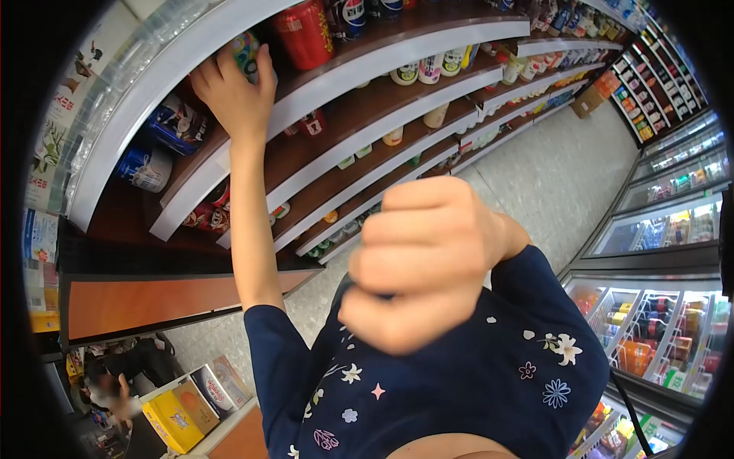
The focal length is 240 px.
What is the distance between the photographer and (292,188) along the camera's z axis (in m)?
0.468

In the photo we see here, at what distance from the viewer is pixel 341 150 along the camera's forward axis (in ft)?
1.497

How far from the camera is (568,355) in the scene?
0.141 meters

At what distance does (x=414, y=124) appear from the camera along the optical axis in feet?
2.288

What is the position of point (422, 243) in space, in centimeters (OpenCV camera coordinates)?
(1.7, -0.1, 9.7)

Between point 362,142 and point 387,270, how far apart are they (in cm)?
44.0

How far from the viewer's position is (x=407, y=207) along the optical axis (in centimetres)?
10.7

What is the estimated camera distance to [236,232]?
10.08 inches

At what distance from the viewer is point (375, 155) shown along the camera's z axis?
725 millimetres

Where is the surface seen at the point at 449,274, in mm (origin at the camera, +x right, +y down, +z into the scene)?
(27, 12, 90)

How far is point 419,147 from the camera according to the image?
760mm

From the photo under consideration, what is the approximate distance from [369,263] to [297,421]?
0.207 m

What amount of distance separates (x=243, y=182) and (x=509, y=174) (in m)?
1.782

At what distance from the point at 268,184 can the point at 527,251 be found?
1.613 ft

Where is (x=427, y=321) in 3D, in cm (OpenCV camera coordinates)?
(1.8, 2.9, 8.4)

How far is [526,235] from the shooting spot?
285 mm
